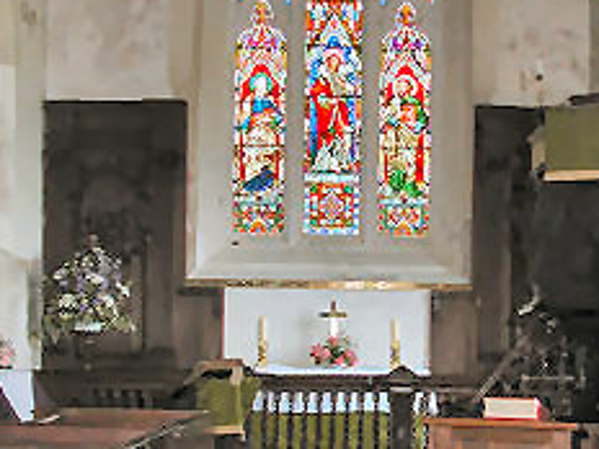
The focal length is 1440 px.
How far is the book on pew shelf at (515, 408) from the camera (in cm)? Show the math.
Edges: (482, 411), (547, 411)
True size ≈ 22.0 cm
Size in pixels = 547 − 482 = 65 px
Distance = focal length × true size / size in pixels = 1440 × 22.0 / 65 = 487.4 cm
